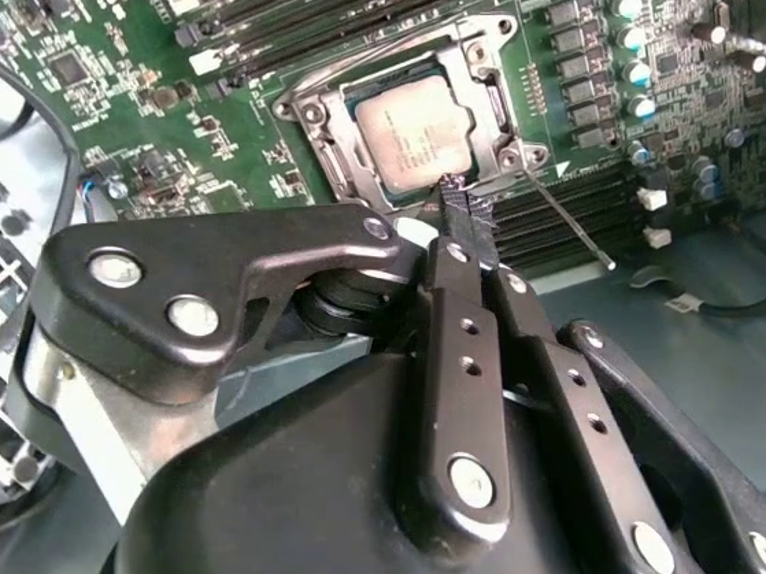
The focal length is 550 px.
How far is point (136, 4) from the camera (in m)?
0.20
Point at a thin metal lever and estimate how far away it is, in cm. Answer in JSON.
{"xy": [581, 232], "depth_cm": 24.3}
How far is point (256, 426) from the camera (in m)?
0.06
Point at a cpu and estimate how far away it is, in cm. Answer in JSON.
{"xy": [414, 141], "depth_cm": 22.4}
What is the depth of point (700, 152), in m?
0.24
